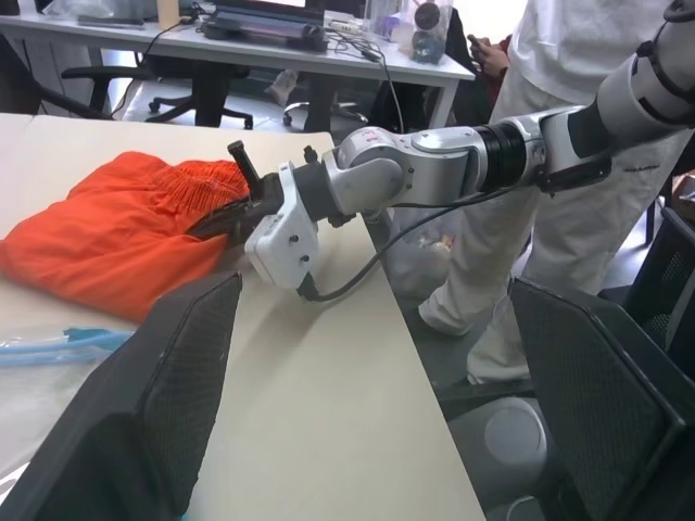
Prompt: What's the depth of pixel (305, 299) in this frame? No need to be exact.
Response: 0.39 m

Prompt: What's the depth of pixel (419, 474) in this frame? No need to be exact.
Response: 0.28 m

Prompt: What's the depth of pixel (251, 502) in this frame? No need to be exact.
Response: 0.25 m

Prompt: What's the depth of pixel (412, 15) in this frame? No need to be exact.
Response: 1.23 m

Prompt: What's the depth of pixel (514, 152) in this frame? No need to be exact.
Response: 0.37 m

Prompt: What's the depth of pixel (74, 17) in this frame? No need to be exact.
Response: 1.10 m

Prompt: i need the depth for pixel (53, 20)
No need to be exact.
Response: 1.07 m

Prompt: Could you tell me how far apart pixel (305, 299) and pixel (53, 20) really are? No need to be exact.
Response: 1.17 m

